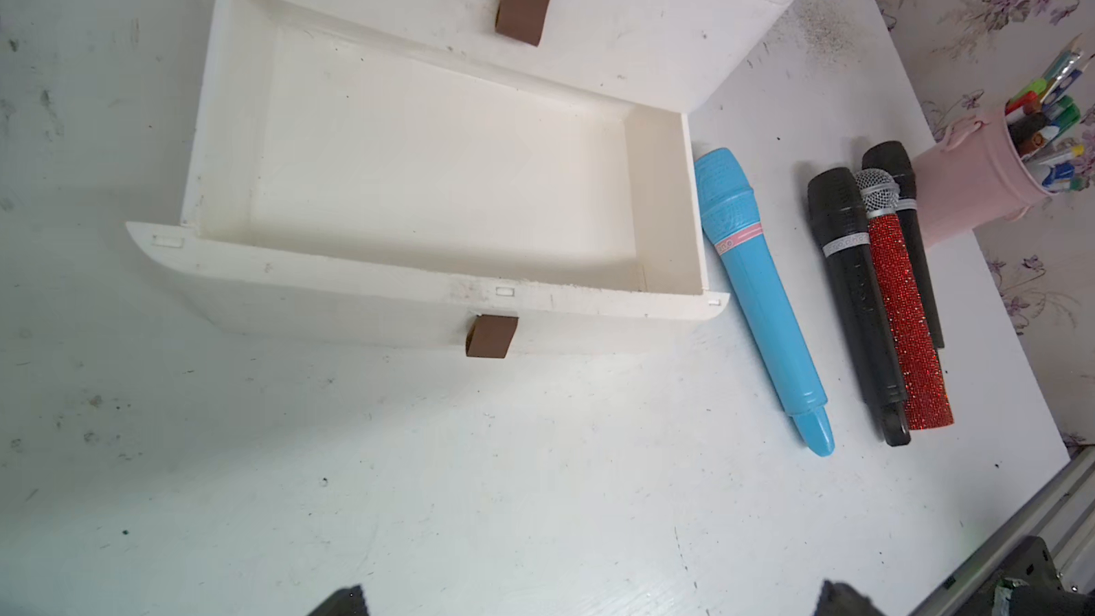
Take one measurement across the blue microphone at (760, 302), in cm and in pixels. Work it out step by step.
Real size ~ 23.0 cm
Edges: (707, 154), (814, 451)
Size in the image = sqrt((814 - 707)**2 + (451 - 154)**2) = 316 px
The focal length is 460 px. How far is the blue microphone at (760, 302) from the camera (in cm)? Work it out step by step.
Distance from the camera = focal length * real size / size in the image = 460 * 23.0 / 316 = 33.5 cm
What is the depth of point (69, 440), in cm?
19.7
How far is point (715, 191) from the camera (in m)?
0.341
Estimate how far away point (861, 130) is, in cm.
51.4
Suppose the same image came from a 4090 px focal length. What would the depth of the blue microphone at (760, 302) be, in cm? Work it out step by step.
Distance from the camera = focal length * real size / size in the image = 4090 * 23.0 / 316 = 297.7 cm
